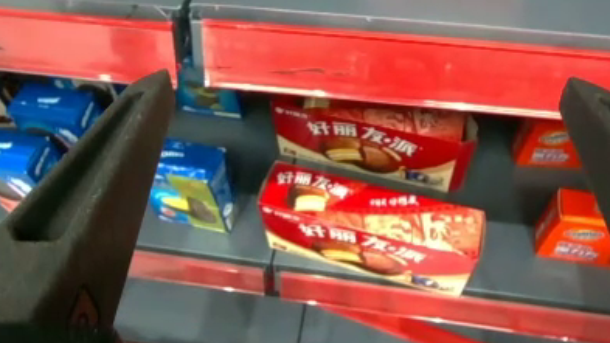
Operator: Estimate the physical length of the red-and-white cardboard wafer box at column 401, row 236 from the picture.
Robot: Estimated 23.2 centimetres.
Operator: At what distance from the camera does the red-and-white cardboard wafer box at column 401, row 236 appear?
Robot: It's roughly 51.6 centimetres from the lens.
